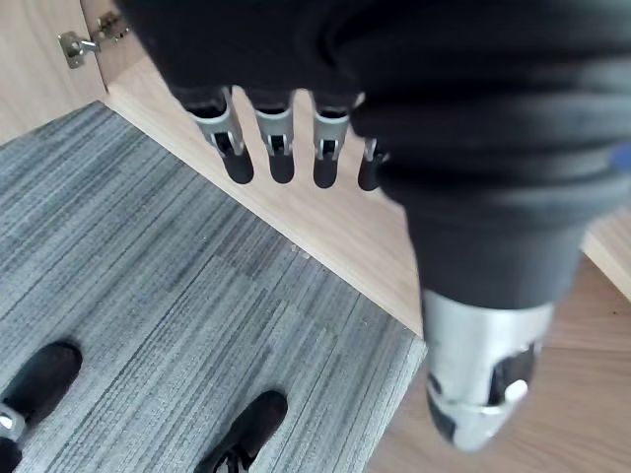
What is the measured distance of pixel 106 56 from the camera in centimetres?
44.0

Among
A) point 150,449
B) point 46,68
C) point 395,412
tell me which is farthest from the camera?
point 395,412

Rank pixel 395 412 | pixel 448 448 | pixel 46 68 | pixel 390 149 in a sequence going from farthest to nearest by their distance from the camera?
pixel 395 412 > pixel 448 448 > pixel 46 68 > pixel 390 149

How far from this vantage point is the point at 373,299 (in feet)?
2.31

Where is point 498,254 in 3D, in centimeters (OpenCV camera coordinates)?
(2.8, 0.2, 4.9)

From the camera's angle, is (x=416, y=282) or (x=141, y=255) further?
(x=416, y=282)

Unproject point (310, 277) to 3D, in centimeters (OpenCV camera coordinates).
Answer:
(-3.1, 7.4, 65.7)

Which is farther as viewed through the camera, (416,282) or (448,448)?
(416,282)

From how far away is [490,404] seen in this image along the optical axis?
62 millimetres

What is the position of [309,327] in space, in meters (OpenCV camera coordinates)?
(-0.032, 0.179, 0.633)

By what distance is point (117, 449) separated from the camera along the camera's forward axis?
18.01 inches

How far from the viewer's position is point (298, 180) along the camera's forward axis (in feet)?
2.02

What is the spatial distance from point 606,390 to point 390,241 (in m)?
0.43

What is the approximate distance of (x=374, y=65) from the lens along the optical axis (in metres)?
0.05

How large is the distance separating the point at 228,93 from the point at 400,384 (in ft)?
2.46

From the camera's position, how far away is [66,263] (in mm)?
475

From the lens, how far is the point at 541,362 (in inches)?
19.39

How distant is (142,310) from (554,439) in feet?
2.21

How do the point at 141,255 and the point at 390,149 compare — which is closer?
the point at 390,149

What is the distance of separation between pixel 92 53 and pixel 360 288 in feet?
2.02

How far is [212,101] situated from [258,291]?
1.759 ft

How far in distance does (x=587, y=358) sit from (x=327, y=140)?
54.2 centimetres

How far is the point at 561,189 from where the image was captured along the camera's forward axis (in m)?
0.04
